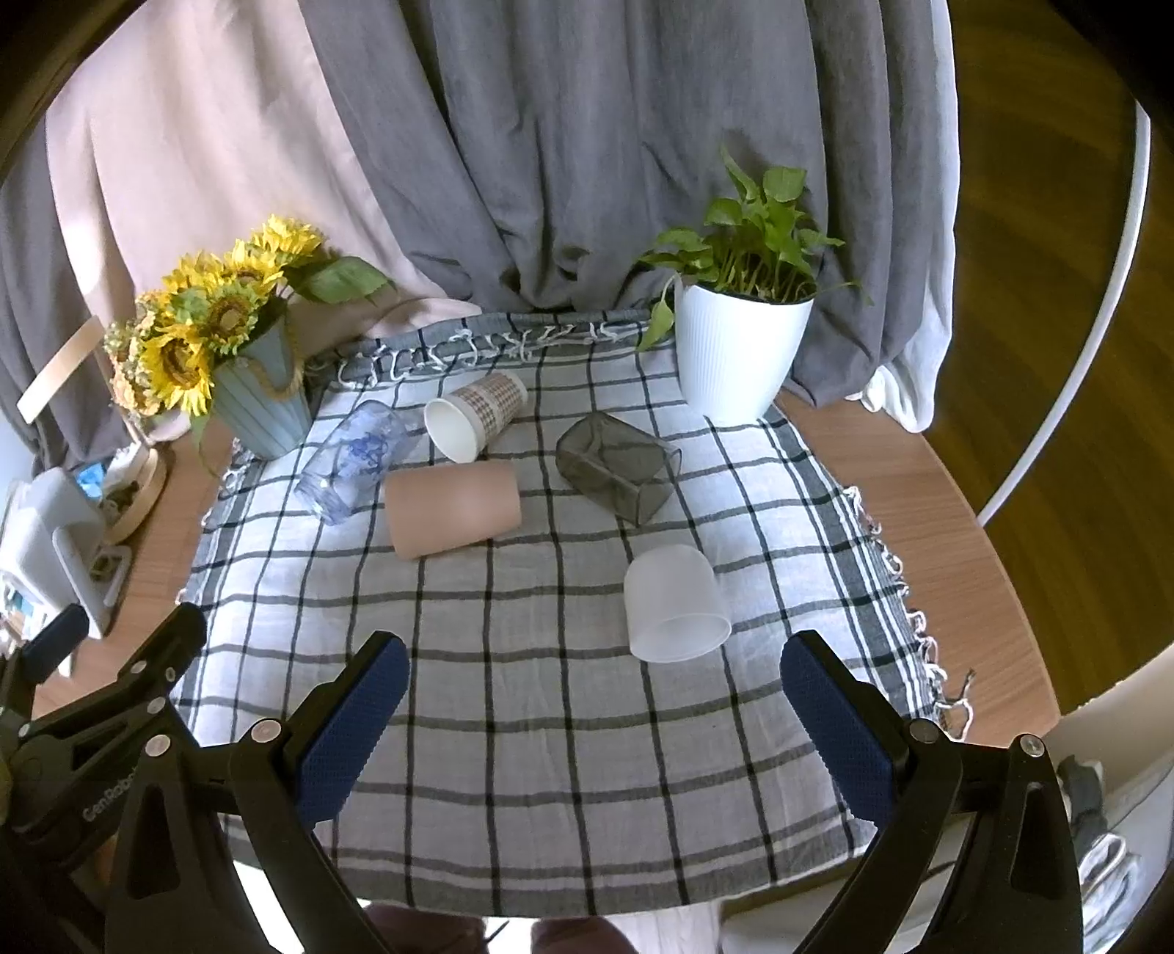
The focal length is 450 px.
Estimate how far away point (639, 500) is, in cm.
35.5
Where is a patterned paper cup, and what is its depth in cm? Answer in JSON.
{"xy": [467, 419], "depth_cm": 39.8}
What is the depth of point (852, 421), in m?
0.487
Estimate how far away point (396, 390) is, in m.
0.533
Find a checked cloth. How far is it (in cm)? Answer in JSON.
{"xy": [544, 773], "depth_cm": 26.1}
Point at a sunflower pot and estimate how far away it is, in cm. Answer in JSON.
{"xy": [258, 395], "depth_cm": 39.1}
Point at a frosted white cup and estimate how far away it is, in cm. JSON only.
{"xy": [679, 617], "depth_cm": 27.1}
